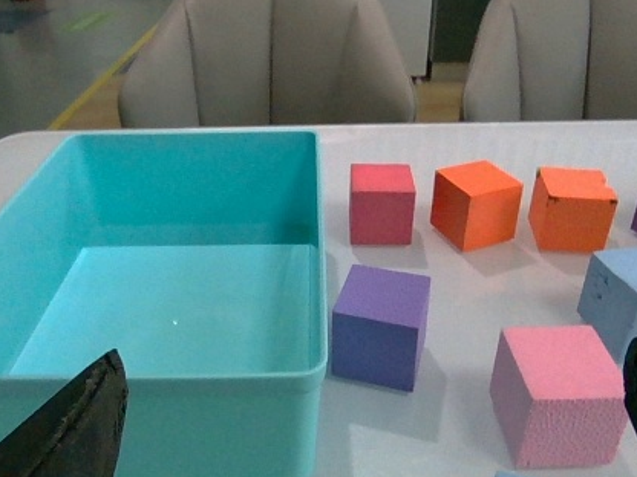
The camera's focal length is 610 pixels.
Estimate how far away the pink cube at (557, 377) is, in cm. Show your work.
Actual size ~ 8.3 cm
Edges: (555, 325), (561, 466)
Size in pixels = sqrt((561 - 555)**2 + (466 - 325)**2) = 141 px
Depth = focal length * actual size / size in pixels = 610 * 8.3 / 141 = 35.9 cm
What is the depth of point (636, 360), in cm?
9.6
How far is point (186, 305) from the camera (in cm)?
51.6
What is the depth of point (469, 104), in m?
0.95
